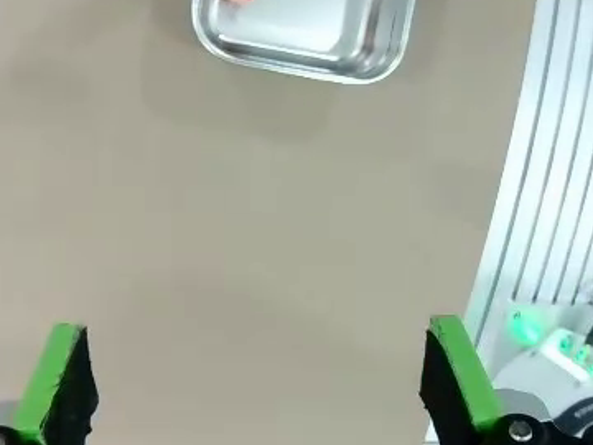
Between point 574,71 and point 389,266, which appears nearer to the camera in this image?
point 389,266

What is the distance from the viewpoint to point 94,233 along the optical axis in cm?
39.3

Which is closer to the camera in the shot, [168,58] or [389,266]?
[168,58]

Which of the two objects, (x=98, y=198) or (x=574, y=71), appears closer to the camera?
(x=98, y=198)

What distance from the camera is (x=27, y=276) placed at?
39.2 centimetres

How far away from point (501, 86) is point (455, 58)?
1.73 inches

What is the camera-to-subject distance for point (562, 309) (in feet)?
2.184

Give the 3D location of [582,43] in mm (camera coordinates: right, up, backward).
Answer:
(317, 188, -585)

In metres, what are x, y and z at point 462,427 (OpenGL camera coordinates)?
(0.033, -0.041, -0.111)

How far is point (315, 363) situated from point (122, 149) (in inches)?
8.50

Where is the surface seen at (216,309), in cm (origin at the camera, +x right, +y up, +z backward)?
(-5.7, -6.3, -42.5)

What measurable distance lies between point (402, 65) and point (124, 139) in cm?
19.6

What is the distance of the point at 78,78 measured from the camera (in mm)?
362

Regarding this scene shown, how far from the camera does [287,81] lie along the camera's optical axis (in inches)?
15.32

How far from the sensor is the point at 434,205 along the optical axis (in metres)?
0.434

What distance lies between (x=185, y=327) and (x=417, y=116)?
224 millimetres

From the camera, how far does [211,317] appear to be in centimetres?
42.7

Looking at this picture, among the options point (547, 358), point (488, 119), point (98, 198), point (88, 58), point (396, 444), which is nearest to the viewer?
point (88, 58)

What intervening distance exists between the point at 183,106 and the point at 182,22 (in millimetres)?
55

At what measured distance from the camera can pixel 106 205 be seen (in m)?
0.389

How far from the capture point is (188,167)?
39.3cm

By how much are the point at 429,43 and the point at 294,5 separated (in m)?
0.100

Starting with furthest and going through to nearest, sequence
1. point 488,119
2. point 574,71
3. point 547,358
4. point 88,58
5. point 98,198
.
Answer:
1. point 547,358
2. point 574,71
3. point 488,119
4. point 98,198
5. point 88,58
